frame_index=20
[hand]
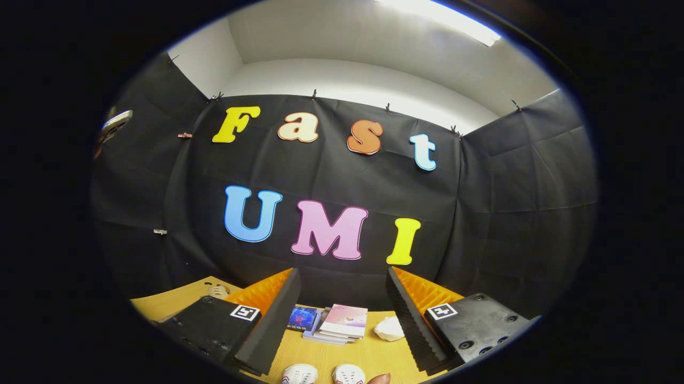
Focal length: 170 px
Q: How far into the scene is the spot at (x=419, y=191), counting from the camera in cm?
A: Approx. 96.7 centimetres.
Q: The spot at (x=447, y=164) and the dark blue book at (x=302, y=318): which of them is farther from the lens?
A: The spot at (x=447, y=164).
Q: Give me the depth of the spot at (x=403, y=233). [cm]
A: Approx. 90.5 centimetres.
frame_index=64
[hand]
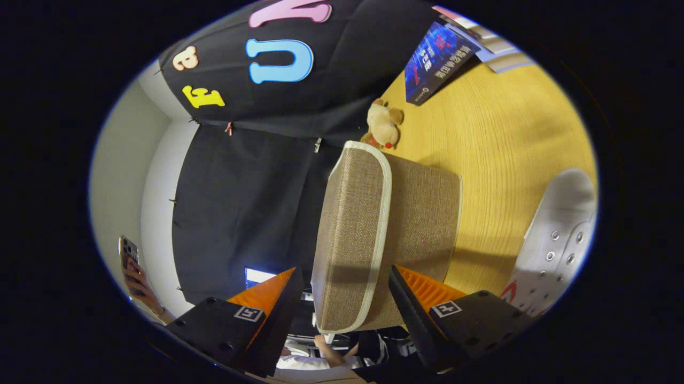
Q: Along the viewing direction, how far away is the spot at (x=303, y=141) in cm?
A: Approx. 111.7 centimetres.
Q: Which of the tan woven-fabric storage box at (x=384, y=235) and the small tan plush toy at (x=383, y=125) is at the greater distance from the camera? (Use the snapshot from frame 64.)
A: The small tan plush toy.
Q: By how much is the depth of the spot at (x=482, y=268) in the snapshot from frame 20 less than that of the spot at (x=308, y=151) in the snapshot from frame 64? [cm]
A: 42.6 centimetres.
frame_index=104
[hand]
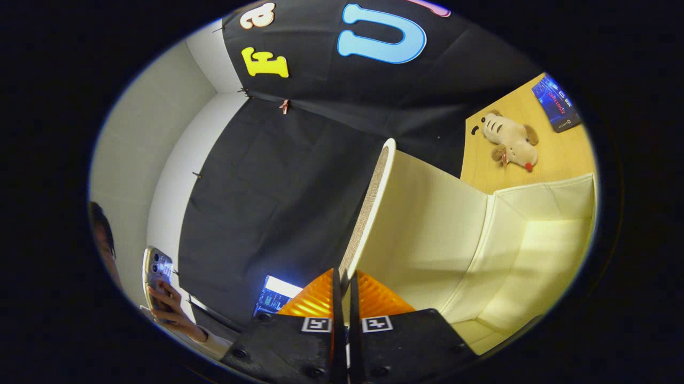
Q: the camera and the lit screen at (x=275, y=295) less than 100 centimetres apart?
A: Yes.
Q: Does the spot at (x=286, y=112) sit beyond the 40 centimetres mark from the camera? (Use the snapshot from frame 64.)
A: Yes.
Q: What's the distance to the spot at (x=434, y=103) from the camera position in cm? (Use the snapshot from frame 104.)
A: Approx. 62.2 centimetres.
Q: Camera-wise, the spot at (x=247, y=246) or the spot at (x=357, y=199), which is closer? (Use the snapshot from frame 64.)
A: The spot at (x=357, y=199).
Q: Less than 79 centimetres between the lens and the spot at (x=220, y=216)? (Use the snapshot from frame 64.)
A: No.
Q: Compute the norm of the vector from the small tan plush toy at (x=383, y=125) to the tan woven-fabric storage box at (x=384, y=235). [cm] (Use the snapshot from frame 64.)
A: Approx. 40.4 centimetres.
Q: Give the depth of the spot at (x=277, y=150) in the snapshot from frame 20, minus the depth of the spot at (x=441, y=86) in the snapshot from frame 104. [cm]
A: 41.8 centimetres.
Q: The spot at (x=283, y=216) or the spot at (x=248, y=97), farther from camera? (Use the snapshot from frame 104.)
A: The spot at (x=248, y=97).
